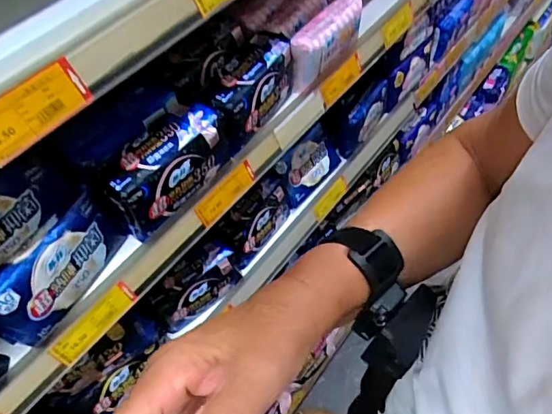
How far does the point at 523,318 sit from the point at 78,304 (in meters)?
0.44

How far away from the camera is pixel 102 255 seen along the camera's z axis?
545mm

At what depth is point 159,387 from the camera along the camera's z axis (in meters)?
0.24

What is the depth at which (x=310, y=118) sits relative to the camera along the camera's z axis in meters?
0.70

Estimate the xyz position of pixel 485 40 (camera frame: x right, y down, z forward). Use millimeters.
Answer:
(554, -441, 1243)

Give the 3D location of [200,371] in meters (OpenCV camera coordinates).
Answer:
(-0.037, 0.080, 0.242)

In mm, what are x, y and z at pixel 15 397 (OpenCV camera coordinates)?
(-257, 190, 508)

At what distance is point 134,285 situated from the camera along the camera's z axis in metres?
0.57

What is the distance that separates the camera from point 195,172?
56.3cm

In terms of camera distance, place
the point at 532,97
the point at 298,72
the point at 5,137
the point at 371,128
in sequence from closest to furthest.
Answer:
the point at 532,97, the point at 5,137, the point at 298,72, the point at 371,128

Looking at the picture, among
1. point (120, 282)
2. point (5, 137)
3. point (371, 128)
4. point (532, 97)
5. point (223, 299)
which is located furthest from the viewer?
point (371, 128)

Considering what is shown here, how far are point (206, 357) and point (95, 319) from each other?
1.140ft

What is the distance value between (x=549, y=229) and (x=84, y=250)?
446mm

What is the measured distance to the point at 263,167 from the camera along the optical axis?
67.0cm

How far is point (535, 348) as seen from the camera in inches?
8.89

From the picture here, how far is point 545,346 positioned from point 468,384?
0.11 metres

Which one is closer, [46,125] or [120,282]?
[46,125]

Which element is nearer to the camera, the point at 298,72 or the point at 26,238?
the point at 26,238

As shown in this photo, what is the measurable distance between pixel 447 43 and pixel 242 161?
630mm

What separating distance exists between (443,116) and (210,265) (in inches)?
31.59

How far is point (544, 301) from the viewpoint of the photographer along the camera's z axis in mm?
221

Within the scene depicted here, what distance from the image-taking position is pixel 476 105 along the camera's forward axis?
1.39 meters
